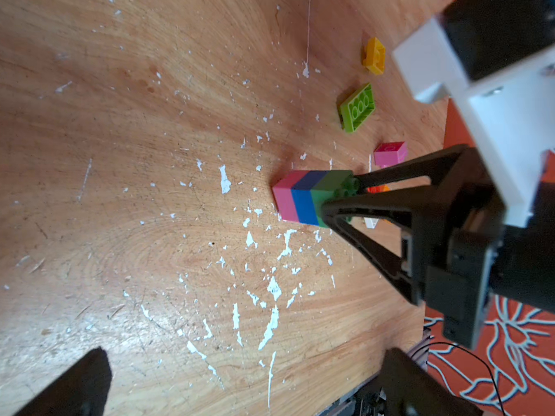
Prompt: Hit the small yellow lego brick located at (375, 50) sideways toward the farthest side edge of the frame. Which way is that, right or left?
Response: left

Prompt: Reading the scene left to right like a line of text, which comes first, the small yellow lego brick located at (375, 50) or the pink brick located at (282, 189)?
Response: the pink brick

